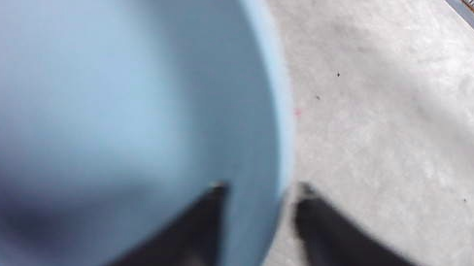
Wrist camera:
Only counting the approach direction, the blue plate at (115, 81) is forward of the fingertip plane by 6.1 centimetres.
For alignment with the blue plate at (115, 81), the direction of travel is left.
